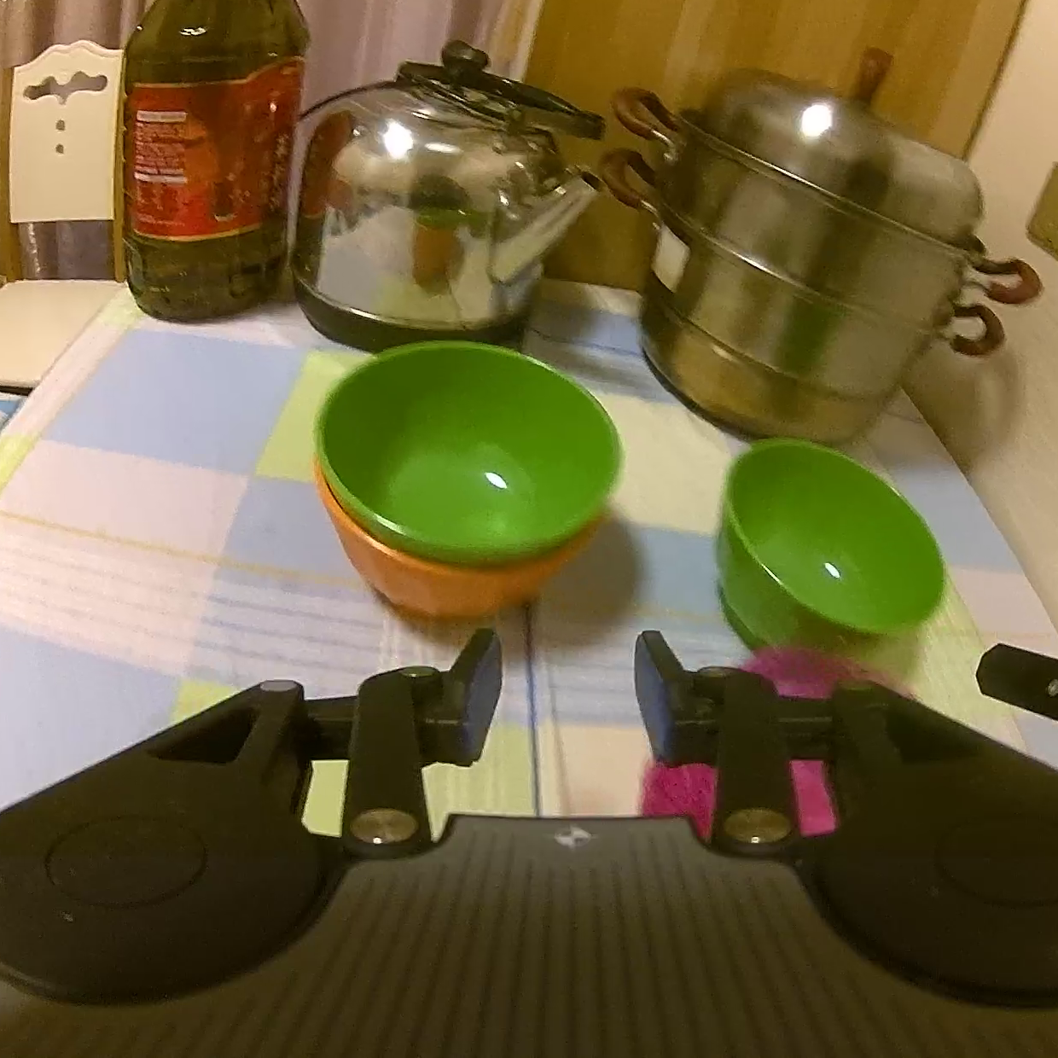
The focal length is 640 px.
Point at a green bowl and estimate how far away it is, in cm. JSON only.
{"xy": [462, 451], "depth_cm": 37.0}
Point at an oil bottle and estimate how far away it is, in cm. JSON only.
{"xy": [215, 55], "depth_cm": 31.8}
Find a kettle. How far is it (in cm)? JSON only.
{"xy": [438, 189], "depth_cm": 42.7}
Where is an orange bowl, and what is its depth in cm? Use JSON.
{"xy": [433, 590], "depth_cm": 27.8}
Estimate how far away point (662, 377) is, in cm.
56.1
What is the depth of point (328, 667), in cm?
29.2
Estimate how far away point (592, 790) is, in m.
0.28
